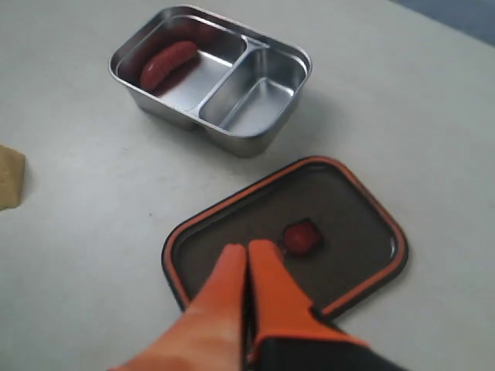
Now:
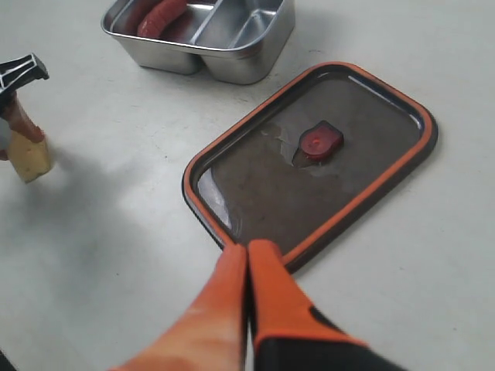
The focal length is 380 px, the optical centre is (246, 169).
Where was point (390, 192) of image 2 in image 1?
[356, 307]
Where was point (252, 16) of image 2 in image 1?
[258, 83]
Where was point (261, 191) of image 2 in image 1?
hidden
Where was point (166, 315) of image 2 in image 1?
out of view
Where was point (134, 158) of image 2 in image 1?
[118, 210]
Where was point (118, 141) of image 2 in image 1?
[104, 186]
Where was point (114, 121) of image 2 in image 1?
[102, 162]
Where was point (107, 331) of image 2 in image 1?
out of view
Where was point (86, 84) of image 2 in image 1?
[79, 111]
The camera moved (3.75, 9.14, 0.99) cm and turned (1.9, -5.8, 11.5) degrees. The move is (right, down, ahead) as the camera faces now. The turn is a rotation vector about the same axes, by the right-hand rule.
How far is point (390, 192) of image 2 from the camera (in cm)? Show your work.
Same point in image 1: (356, 307)
Lens distortion: small
With the camera's turn undone = (356, 307) rotated by (-1.9, 5.8, -11.5) degrees = (429, 297)
Disparity in y = 297 - 192 = 105 px
Pixels from centre = 297 - 169 = 128 px
Depth = (focal length × move down - pixels from centre × move ahead) / disparity = (380 × 9.14 - 128 × 0.99) / 105 = (3473.2 - 126.72) / 105 = 3346.48 / 105 = 31.9 cm
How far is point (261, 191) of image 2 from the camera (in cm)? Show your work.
Same point in image 1: hidden, so can't triangulate
Depth by eye ≈ 35.4 cm
